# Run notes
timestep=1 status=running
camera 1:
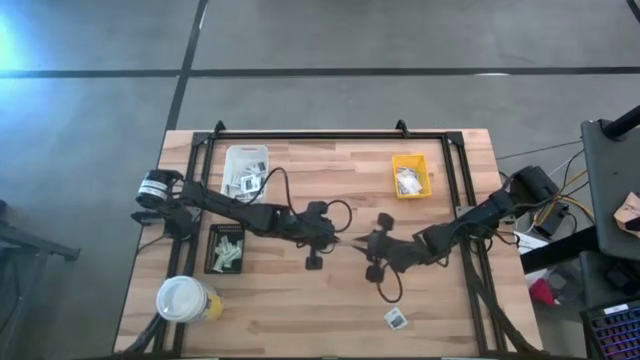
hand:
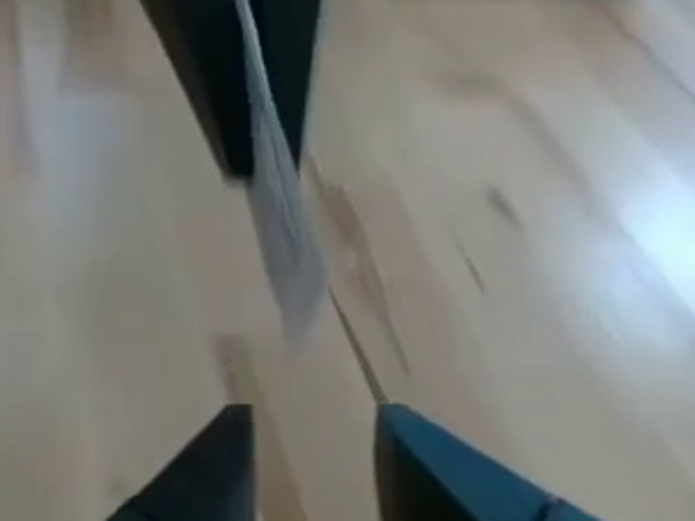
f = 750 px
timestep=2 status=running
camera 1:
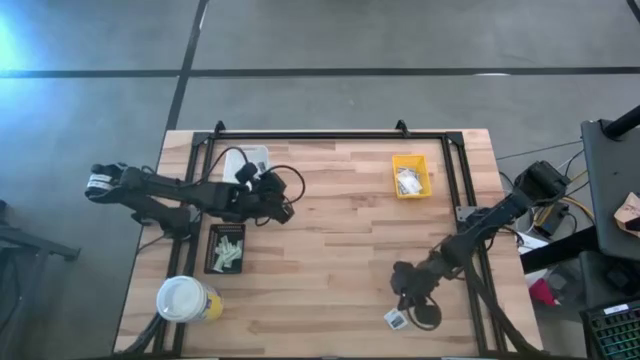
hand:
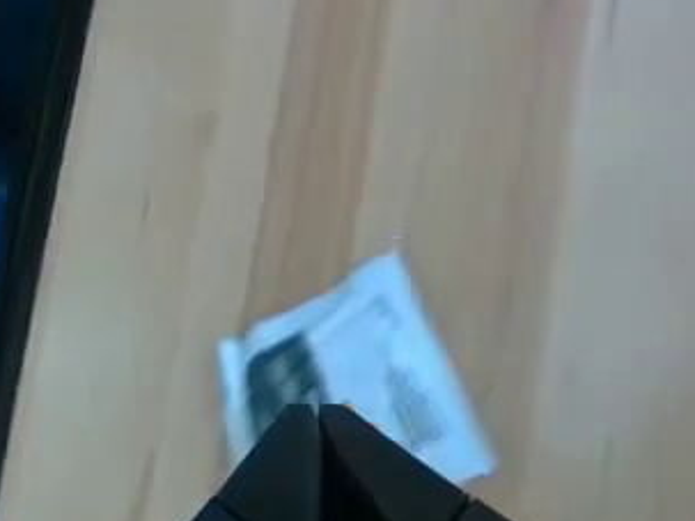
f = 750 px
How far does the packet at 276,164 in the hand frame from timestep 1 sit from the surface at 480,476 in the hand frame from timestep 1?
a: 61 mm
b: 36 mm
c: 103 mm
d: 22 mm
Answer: a
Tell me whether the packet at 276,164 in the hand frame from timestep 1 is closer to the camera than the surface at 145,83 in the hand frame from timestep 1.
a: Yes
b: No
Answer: a
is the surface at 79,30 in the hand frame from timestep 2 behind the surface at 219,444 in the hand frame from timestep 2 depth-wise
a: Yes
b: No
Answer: a
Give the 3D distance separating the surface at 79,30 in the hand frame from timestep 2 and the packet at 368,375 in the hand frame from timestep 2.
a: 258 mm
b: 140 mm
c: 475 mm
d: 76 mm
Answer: b
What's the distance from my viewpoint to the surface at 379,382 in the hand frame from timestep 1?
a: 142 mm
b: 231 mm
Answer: b
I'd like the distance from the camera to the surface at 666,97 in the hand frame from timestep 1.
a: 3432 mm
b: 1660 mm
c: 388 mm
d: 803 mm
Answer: c
